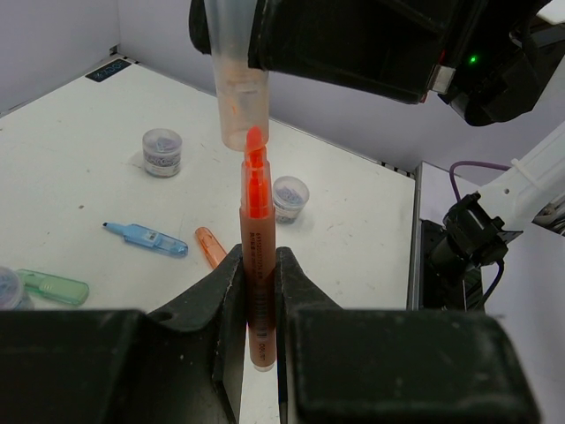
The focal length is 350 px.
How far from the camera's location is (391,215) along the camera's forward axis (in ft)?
2.076

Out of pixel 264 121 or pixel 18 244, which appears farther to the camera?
pixel 18 244

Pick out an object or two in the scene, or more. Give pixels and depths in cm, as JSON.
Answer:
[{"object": "orange marker", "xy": [256, 222], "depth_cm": 10.4}]

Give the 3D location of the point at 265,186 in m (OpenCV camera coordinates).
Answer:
(-0.003, -0.008, 0.101)

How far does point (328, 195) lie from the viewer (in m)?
0.623

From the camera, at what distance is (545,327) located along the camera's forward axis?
1.802 ft

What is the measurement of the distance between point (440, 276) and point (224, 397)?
543 mm

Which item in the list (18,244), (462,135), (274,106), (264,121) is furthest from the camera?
(274,106)

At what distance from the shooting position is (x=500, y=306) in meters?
0.556

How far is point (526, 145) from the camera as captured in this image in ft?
2.227

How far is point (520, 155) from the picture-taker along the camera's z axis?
2.279ft

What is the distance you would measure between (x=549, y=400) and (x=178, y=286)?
520 millimetres

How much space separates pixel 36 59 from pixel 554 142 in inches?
31.57

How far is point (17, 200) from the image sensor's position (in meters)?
0.459

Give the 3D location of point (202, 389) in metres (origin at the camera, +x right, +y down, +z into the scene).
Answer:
(-0.013, 0.031, 0.062)

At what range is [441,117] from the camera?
2.280 feet

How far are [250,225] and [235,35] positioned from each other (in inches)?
2.11

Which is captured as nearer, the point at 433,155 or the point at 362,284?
the point at 362,284
